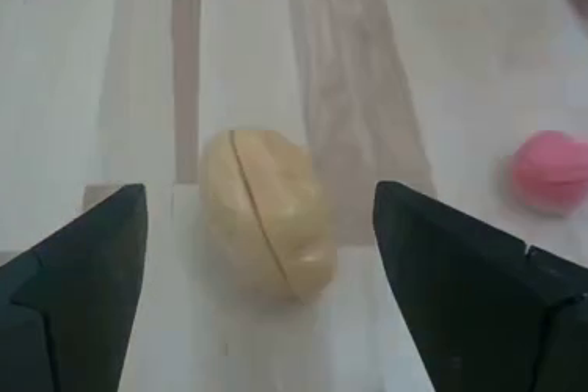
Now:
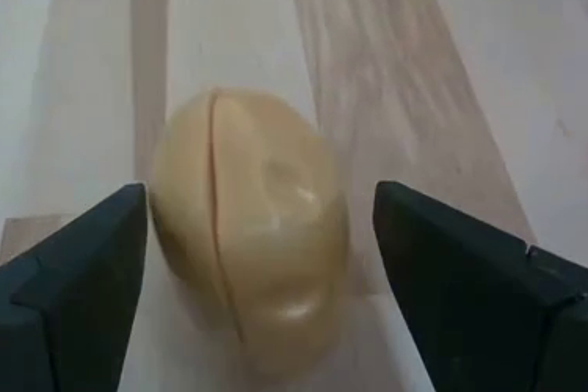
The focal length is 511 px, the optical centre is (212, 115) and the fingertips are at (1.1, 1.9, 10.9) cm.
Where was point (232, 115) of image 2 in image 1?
[252, 146]
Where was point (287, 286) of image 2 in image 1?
[303, 244]
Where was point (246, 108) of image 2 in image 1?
[261, 142]
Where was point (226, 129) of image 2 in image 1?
[249, 154]
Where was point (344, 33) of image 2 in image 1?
[328, 67]
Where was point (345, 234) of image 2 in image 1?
[331, 207]
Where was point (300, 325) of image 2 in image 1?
[313, 266]
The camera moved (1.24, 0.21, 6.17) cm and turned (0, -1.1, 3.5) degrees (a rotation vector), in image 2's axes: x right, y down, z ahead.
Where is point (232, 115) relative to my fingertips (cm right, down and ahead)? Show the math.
Same point in image 1: (252, 146)
Lens distortion: small
Without the rotation = (252, 146) rotated by (0, 1.1, -3.5) degrees = (264, 143)
Disparity in x = 264 - 232 = 32 px
Pixels from centre = 264 - 212 = 52 px
Depth = (focal length * move right - pixels from centre * move ahead) / disparity = (511 * 1.24 - 52 * 6.17) / 32 = (633.64 - 320.84) / 32 = 312.8 / 32 = 9.8 cm
Right of the camera = (x - centre x) * depth / focal length = (232 - 212) * 9.8 / 511 = 0.4 cm
Down from the camera = (y - centre y) * depth / focal length = (115 - 115) * 9.8 / 511 = 0.0 cm
From the fingertips = (right, down, depth) - fingertips = (0.4, 0.0, 9.8) - (1.1, 1.9, 10.9) = (-0.7, -1.9, -1.1) cm
Between the fingers? no
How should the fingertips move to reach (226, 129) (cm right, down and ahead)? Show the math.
Same point in image 1: (249, 154)
Lens distortion: small
Without the rotation = (249, 154) rotated by (0, 1.1, -3.5) degrees = (261, 151)
Disparity in x = 261 - 226 = 35 px
Pixels from centre = 261 - 212 = 49 px
Depth = (focal length * move right - pixels from centre * move ahead) / disparity = (511 * 1.24 - 49 * 6.17) / 35 = (633.64 - 302.33) / 35 = 331.31 / 35 = 9.5 cm
Right of the camera = (x - centre x) * depth / focal length = (226 - 212) * 9.5 / 511 = 0.3 cm
Down from the camera = (y - centre y) * depth / focal length = (129 - 115) * 9.5 / 511 = 0.3 cm
From the fingertips = (right, down, depth) - fingertips = (0.3, 0.3, 9.5) - (1.1, 1.9, 10.9) = (-0.8, -1.6, -1.4) cm
Between the fingers? no
